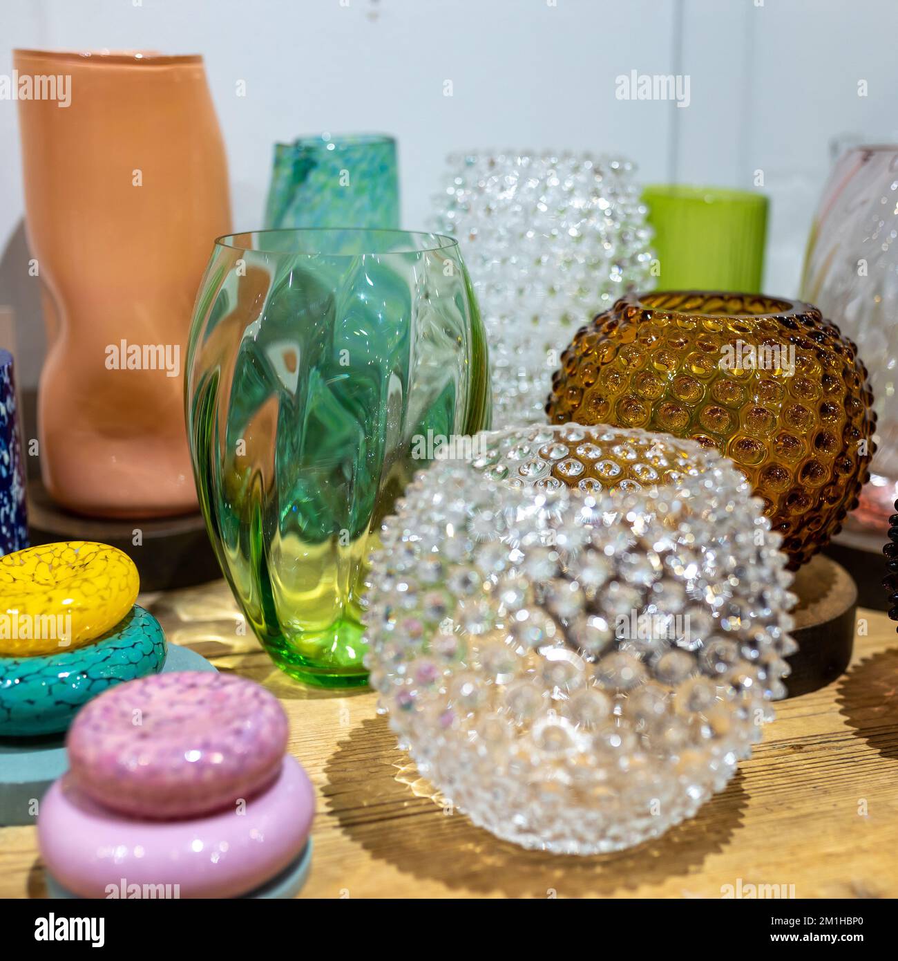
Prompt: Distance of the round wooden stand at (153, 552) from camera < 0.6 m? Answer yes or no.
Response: No.

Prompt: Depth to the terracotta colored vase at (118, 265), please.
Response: ~0.971 m.

